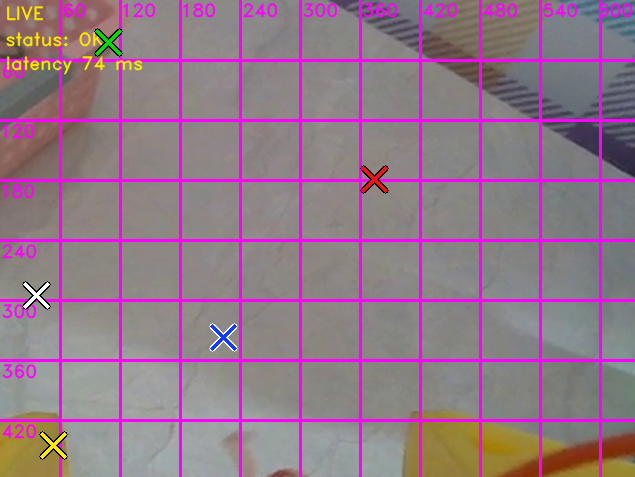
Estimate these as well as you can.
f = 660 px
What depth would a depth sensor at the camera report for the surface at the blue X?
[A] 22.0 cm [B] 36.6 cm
B

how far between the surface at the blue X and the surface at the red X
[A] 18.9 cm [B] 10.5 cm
A

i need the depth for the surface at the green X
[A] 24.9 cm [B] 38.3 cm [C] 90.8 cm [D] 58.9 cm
B

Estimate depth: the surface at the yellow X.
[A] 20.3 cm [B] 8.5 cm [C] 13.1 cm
B

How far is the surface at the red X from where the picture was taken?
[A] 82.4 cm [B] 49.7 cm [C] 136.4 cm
B

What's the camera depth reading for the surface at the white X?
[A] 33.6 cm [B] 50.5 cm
A

